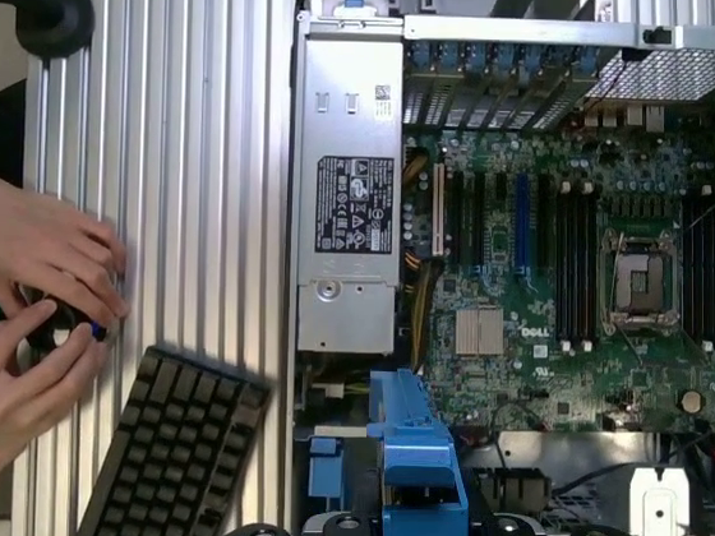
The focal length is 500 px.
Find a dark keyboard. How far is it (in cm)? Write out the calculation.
Location: (161, 470)
Opposite edges: (103, 465), (224, 512)
Apparent span = √((224 - 103)² + (512 - 465)²) = 130 px
True span ≈ 11.8 cm
Distance = focal length · true span / apparent span = 500 · 11.8 / 130 = 45.4 cm
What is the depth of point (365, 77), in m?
0.334
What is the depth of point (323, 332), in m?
0.329
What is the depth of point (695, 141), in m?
0.488
